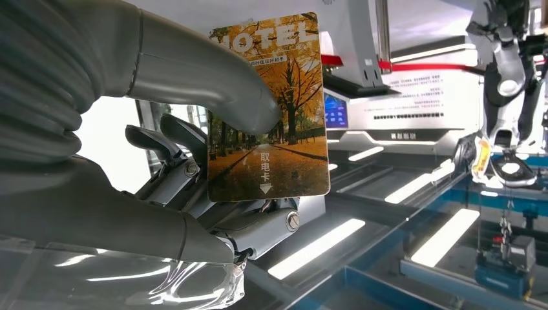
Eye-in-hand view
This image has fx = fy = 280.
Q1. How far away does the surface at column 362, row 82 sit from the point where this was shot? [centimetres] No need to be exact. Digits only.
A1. 132

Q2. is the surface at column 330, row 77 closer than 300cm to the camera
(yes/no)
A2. yes

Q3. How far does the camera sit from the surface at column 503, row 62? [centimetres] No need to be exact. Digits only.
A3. 145

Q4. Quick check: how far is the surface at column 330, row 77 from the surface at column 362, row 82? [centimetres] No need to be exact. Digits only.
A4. 17

